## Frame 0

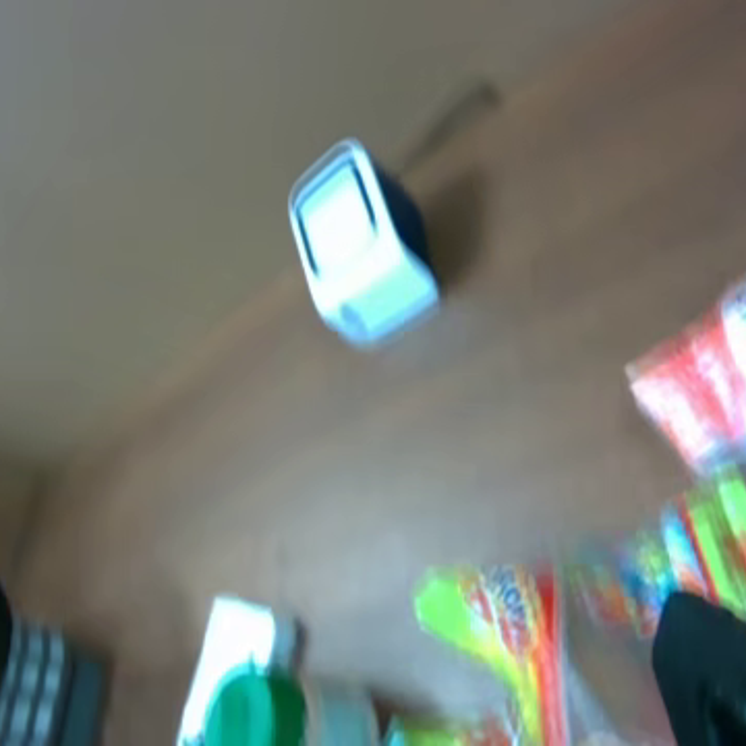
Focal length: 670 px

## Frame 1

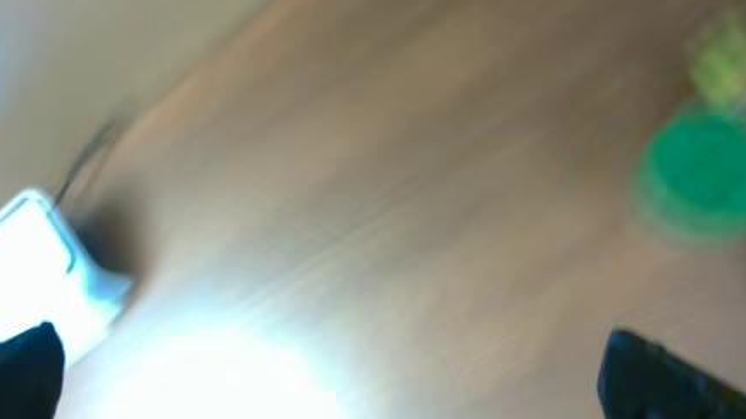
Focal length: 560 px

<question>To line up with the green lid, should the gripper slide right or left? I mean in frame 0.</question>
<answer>left</answer>
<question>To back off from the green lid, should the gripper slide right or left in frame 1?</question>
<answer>left</answer>
